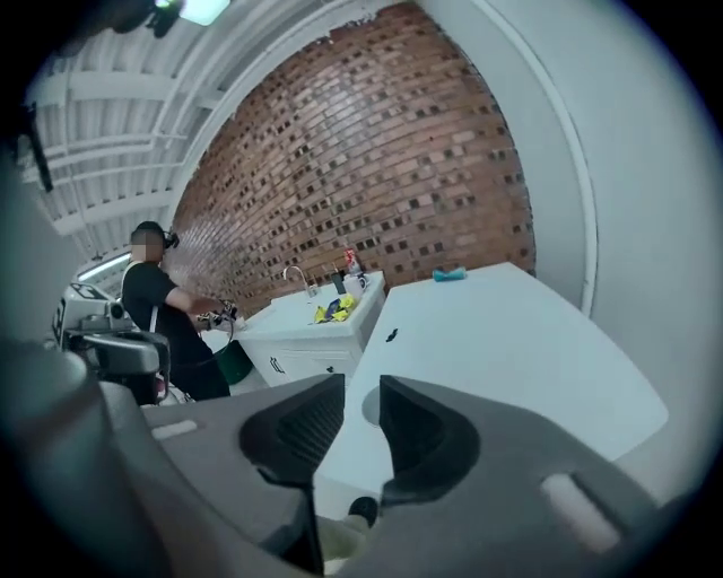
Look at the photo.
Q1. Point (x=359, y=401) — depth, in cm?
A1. About 31.4 cm from the camera.

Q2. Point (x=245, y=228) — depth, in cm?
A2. About 116.9 cm from the camera.

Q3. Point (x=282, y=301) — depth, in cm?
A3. About 119.4 cm from the camera.

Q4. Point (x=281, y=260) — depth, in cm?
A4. About 116.0 cm from the camera.

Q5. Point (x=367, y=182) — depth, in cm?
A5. About 77.7 cm from the camera.

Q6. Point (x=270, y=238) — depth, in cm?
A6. About 112.1 cm from the camera.

